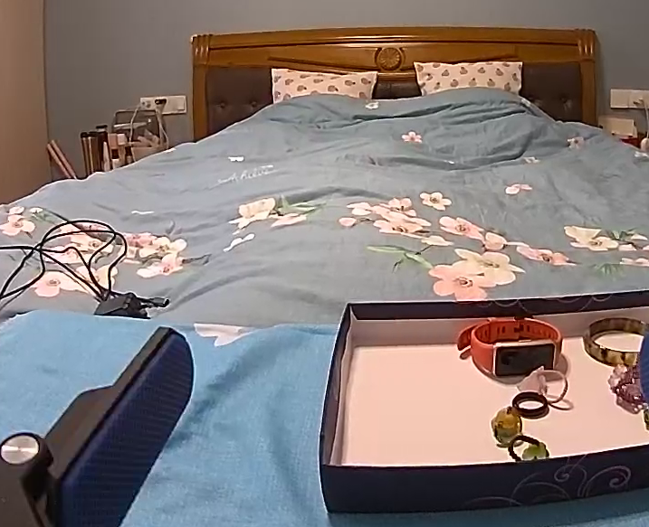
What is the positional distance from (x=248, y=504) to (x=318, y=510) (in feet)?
0.115

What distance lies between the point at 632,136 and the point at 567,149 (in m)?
0.820

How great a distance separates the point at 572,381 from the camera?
0.343 metres

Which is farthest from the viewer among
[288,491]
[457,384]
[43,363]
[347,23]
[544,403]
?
[347,23]

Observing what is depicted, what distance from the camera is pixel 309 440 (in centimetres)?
31.5

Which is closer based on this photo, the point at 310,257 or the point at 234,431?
the point at 234,431

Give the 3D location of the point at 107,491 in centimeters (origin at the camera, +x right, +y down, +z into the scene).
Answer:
(-3.7, 3.9, 8.3)

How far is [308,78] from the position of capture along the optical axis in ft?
7.229

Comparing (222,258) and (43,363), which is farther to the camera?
(222,258)

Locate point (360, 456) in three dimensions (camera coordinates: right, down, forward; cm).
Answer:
(1.7, 10.8, 29.9)

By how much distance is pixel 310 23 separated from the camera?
2.317 m

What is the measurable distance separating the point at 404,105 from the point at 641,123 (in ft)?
3.808

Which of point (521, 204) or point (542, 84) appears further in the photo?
point (542, 84)

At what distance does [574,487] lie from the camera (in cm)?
24.0

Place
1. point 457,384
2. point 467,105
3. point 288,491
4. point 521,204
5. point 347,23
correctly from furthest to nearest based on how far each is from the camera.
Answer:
1. point 347,23
2. point 467,105
3. point 521,204
4. point 457,384
5. point 288,491

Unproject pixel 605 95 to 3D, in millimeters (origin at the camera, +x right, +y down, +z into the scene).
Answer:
(1252, -735, 2191)

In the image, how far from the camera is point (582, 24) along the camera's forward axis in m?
2.103

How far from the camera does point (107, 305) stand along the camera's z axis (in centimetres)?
71.8

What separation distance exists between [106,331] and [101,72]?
253.2 cm

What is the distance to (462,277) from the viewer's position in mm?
661

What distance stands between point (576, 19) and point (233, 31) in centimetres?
156.7

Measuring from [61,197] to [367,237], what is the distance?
82.3 cm

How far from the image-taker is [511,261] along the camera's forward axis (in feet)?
2.344
